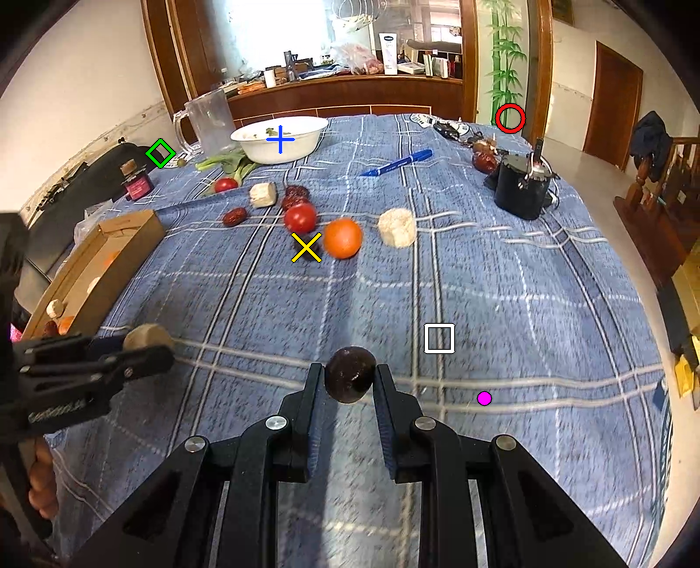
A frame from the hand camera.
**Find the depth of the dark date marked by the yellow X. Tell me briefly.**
About 21.3 cm.

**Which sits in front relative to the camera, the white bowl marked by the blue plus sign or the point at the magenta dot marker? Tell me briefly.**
Closer: the point at the magenta dot marker

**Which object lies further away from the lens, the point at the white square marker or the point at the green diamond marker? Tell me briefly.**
My answer is the point at the green diamond marker.

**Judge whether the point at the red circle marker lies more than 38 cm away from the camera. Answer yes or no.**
yes

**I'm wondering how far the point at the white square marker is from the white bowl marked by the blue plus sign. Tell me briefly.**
Approximately 31.9 cm.

